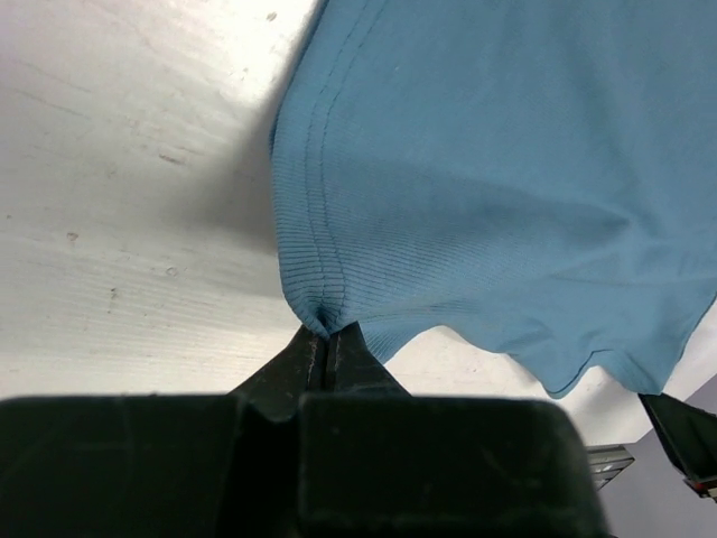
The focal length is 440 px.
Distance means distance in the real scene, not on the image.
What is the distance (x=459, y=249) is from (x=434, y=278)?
20 millimetres

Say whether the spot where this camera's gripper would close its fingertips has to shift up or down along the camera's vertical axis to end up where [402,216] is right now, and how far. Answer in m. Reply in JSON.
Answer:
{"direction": "up", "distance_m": 0.041}

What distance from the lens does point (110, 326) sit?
6.57 inches

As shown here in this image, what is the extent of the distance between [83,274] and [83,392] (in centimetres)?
6.2

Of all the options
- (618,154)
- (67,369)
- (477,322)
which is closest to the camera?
(67,369)

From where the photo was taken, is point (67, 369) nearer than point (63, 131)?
No

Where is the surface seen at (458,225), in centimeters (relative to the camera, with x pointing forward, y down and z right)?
(20.4, -2.2, 5.0)

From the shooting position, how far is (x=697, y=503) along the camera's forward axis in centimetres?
67.2

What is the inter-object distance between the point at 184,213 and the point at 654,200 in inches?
10.75

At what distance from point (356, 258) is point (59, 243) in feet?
0.329

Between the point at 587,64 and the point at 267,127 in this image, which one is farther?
the point at 587,64

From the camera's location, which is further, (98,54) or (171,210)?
(171,210)

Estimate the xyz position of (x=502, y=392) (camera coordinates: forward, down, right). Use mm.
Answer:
(358, 98, 124)

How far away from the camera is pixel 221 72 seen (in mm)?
129

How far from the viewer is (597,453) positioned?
2.116 feet

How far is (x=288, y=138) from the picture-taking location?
0.150 m

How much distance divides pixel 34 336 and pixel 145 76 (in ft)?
0.335

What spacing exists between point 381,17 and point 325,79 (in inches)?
1.01

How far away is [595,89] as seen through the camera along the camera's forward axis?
19.8 centimetres

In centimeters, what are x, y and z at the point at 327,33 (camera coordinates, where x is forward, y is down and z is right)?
(13.4, -7.4, -0.7)

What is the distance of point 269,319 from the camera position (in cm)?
20.0

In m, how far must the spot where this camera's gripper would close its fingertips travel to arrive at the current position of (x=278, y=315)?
0.058

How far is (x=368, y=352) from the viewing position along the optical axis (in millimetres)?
105

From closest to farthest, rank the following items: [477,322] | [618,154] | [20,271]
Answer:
[20,271]
[618,154]
[477,322]

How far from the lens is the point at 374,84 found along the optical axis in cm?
15.5

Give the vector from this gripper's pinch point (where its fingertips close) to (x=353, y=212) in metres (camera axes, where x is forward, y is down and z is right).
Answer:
(0.024, -0.041, 0.007)

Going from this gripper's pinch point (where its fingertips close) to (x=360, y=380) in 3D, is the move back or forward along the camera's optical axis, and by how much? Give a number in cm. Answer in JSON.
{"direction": "back", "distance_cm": 6.1}
